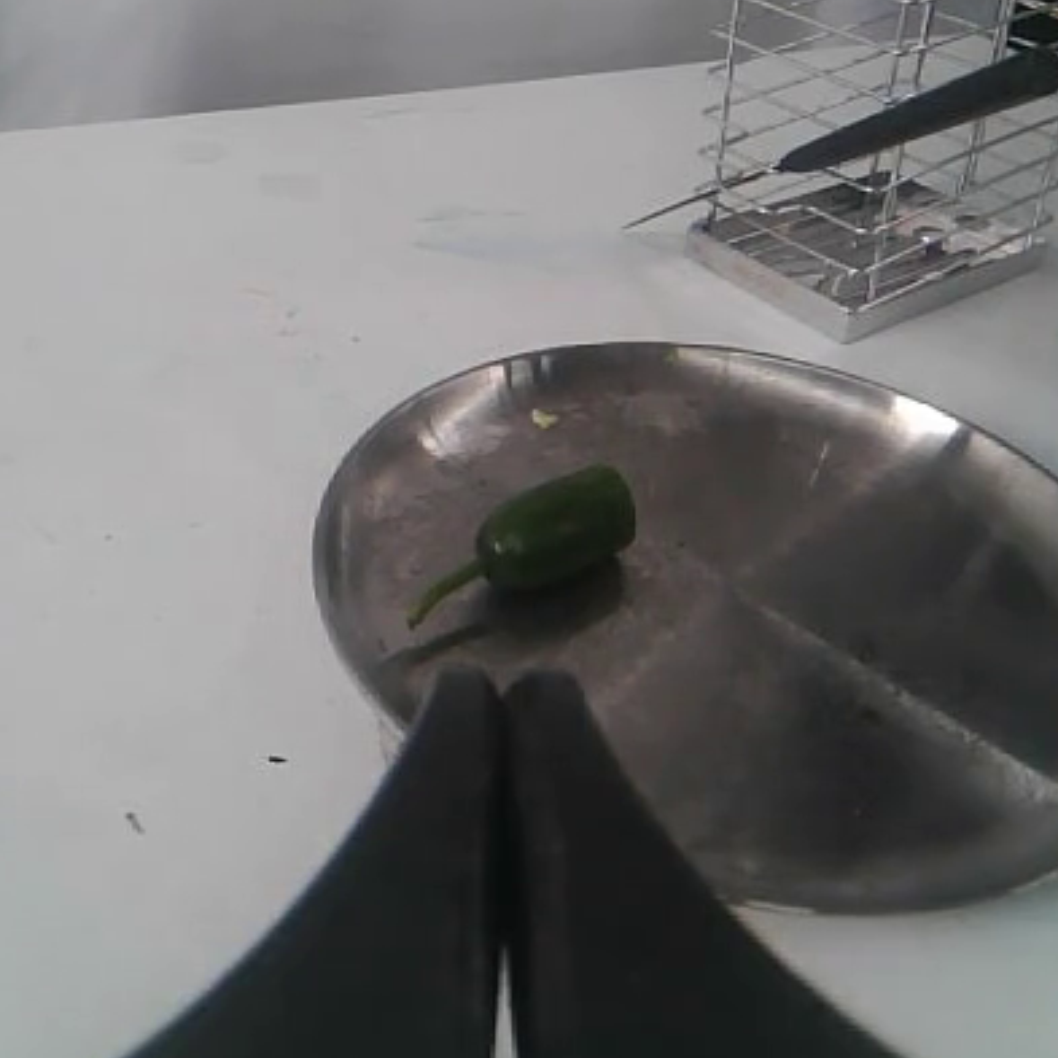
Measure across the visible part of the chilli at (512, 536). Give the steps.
True size ≈ 2.8 cm
Opposite edges: (502, 504), (531, 590)
Apparent size = √((531 - 502)² + (590 - 504)²) = 91 px
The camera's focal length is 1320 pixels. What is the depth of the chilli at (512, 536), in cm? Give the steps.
Depth = focal length × true size / apparent size = 1320 × 2.8 / 91 = 40.6 cm
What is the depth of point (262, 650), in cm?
36.9
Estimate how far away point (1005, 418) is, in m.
0.514
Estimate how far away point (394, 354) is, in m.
0.526
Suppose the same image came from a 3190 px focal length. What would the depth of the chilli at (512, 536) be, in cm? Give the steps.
Depth = focal length × true size / apparent size = 3190 × 2.8 / 91 = 98.2 cm
